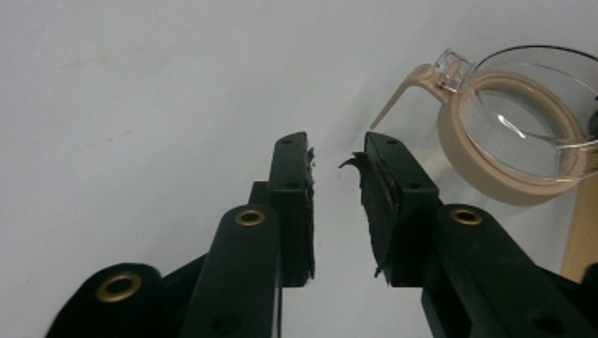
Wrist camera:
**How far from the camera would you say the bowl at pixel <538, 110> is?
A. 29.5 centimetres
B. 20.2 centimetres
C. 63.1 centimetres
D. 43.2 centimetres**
B. 20.2 centimetres

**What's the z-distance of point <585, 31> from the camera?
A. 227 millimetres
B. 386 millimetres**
B. 386 millimetres

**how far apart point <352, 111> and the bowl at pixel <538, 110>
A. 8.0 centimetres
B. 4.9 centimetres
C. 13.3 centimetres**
C. 13.3 centimetres

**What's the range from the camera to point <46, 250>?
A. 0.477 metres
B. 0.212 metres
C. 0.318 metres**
B. 0.212 metres

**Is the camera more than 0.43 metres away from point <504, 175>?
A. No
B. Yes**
A. No

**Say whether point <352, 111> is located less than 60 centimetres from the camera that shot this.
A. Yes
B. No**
A. Yes

